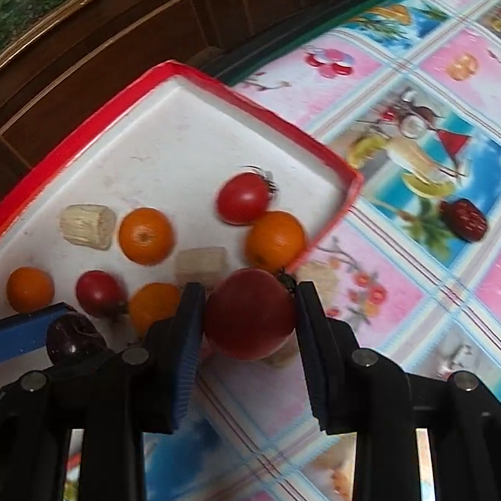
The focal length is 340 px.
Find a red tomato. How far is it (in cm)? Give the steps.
Pixel: (243, 200)
Endpoints: (220, 217), (270, 178)
Apparent size = √((270 − 220)² + (217 − 178)²) = 63 px
Real size ≈ 3.7 cm
Distance from the camera = focal length × real size ÷ apparent size = 340 × 3.7 ÷ 63 = 20.0 cm
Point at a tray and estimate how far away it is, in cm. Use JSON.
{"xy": [174, 135], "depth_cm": 26.2}
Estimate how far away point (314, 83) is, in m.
0.270
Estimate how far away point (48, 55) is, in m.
0.676
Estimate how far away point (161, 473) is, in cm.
14.8
